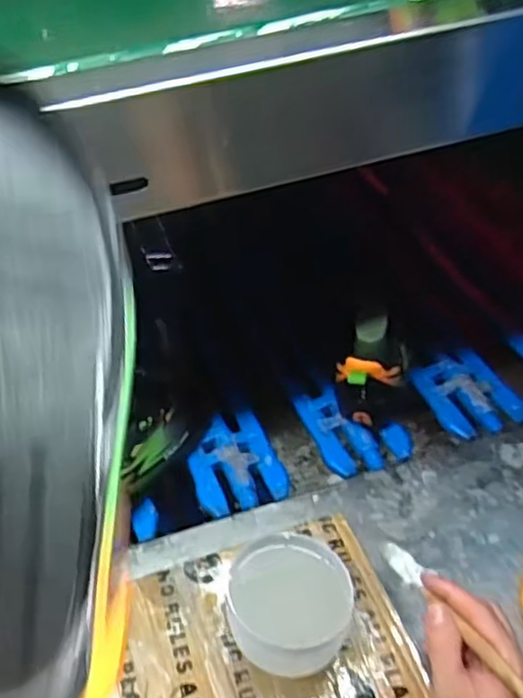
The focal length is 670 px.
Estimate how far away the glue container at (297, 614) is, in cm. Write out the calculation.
Edges: (290, 532), (290, 678)
Actual size ~ 11.4 cm
Size in the image = 678 - 532 = 146 px
Distance = focal length * actual size / size in the image = 670 * 11.4 / 146 = 52.3 cm
